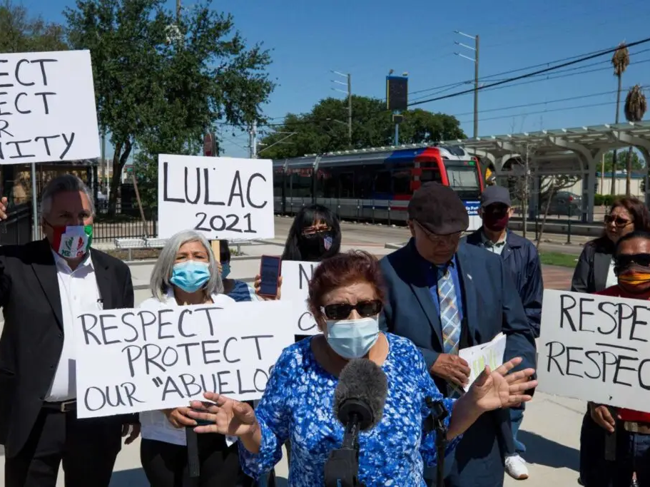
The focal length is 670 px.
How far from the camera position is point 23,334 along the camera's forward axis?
2888mm

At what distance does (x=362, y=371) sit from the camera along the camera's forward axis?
163 centimetres

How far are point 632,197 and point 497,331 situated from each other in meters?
2.37

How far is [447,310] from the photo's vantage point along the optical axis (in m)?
2.84

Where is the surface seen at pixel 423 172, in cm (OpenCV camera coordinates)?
(417, -300, 2835)

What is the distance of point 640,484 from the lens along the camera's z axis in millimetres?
3057

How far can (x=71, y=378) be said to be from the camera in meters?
2.93

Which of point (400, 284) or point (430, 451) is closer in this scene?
point (430, 451)

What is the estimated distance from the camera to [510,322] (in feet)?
9.83

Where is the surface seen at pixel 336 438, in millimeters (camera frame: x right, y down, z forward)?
(35, 595, 2037)

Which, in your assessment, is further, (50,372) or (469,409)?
(50,372)

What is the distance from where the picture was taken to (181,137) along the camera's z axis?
83.4 ft

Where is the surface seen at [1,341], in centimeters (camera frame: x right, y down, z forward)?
(-147, 44, 299)

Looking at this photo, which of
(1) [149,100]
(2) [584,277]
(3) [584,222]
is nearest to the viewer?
(2) [584,277]

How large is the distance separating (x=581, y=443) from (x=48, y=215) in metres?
2.80

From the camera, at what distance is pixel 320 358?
2.18m

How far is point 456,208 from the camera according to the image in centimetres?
275

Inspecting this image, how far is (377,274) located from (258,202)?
6.16 ft

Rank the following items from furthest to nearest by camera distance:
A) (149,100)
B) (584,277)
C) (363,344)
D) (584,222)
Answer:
(584,222) > (149,100) > (584,277) > (363,344)

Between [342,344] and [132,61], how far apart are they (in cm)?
2760

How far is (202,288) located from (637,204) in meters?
2.94

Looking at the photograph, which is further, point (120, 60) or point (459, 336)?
point (120, 60)

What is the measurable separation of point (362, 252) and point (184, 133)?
82.1 ft
